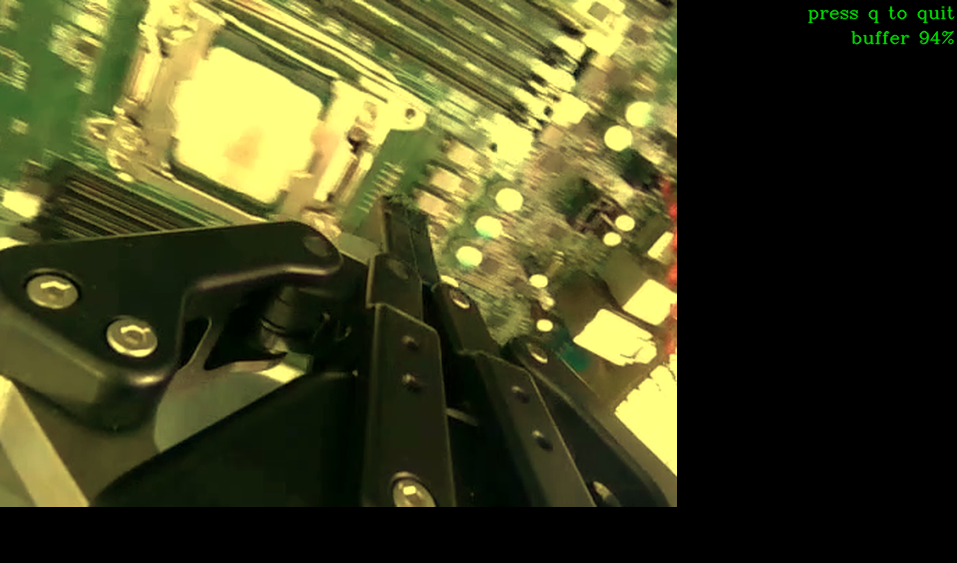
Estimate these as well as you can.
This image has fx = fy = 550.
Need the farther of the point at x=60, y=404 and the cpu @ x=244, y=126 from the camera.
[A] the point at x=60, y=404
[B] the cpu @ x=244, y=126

[B] the cpu @ x=244, y=126

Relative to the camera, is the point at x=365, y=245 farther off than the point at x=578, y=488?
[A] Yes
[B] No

[A] Yes

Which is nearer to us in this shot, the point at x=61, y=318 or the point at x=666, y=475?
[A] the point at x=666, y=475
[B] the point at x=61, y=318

[B] the point at x=61, y=318

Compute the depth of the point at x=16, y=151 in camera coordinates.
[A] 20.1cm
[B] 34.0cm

[A] 20.1cm

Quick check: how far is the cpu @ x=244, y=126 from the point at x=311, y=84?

2.6cm

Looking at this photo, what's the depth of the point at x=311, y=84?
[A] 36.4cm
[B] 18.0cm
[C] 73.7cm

[B] 18.0cm

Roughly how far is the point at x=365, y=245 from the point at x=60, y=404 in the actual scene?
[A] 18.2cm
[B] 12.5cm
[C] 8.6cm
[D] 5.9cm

[C] 8.6cm

